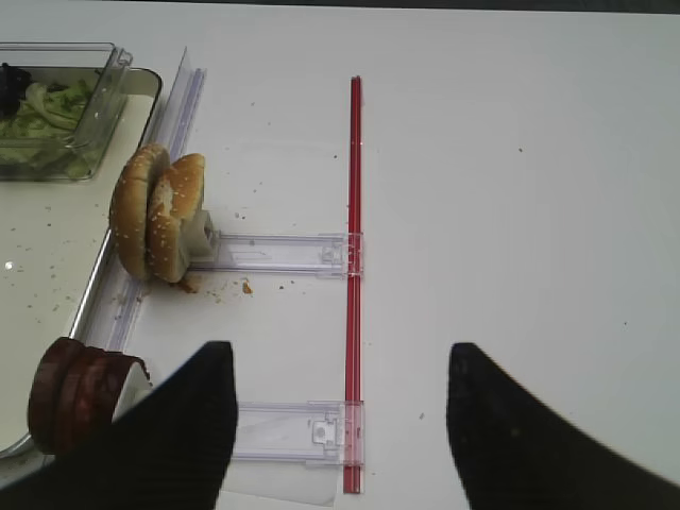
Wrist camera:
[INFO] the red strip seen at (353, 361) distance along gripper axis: 201 mm
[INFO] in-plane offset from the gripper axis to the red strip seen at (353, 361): right: 9 mm / down: 135 mm
